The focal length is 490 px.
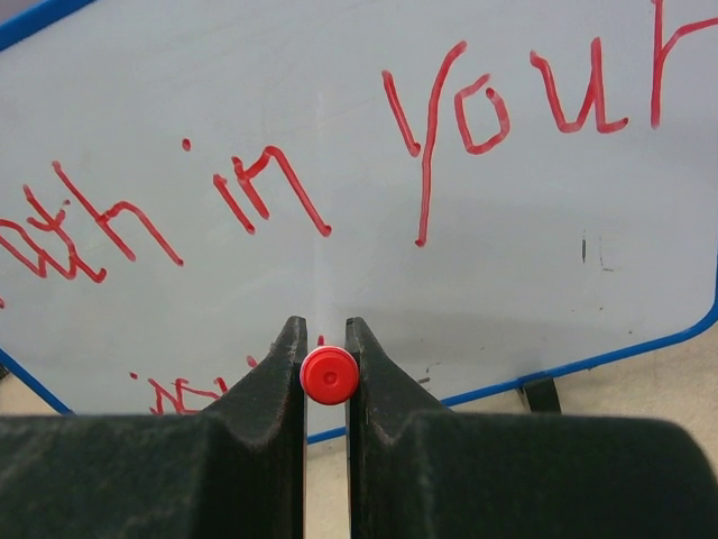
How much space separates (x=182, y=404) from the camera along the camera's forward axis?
0.23 m

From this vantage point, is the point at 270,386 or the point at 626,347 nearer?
the point at 270,386

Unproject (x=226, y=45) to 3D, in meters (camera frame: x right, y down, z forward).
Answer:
(-0.039, -0.065, 0.139)

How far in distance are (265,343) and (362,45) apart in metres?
0.12

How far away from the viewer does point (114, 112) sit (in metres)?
0.15

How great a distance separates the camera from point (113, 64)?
0.460ft

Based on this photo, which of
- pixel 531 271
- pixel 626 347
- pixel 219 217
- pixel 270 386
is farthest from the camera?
pixel 626 347

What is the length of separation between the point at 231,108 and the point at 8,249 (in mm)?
103

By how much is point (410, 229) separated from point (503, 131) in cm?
4.5

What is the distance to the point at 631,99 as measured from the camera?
0.505 ft

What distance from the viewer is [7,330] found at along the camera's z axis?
0.20 m

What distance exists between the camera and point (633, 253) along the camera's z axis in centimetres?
18.8

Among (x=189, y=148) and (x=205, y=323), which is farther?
(x=205, y=323)

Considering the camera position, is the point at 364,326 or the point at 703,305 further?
the point at 703,305

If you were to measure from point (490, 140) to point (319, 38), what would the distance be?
6.3cm

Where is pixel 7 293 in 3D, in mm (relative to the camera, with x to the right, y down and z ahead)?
(-140, 10, 184)

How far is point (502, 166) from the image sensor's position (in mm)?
165

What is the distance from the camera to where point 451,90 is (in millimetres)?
150

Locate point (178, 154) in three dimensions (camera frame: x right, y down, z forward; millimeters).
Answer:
(-59, -38, 157)

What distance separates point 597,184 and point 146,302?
173 millimetres

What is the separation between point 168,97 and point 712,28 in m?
0.16

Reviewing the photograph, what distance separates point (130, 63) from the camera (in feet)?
0.46

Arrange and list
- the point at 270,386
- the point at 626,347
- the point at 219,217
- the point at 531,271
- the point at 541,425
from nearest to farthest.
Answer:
1. the point at 541,425
2. the point at 270,386
3. the point at 219,217
4. the point at 531,271
5. the point at 626,347
